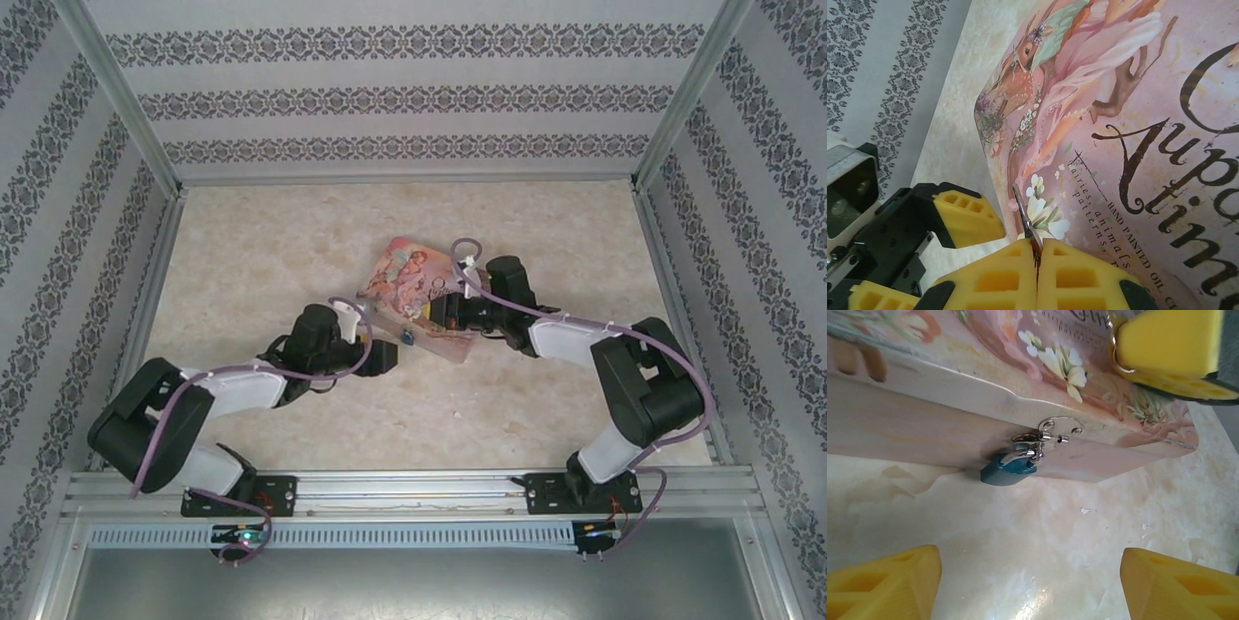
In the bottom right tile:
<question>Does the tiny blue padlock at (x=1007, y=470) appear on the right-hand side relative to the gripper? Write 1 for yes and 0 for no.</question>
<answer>0</answer>
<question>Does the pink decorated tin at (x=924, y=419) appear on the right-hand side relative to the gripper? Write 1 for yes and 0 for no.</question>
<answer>0</answer>
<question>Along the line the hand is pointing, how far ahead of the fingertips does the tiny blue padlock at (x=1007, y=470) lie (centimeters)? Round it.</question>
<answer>5</answer>
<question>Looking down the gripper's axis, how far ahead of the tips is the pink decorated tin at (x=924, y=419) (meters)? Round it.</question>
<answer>0.03</answer>
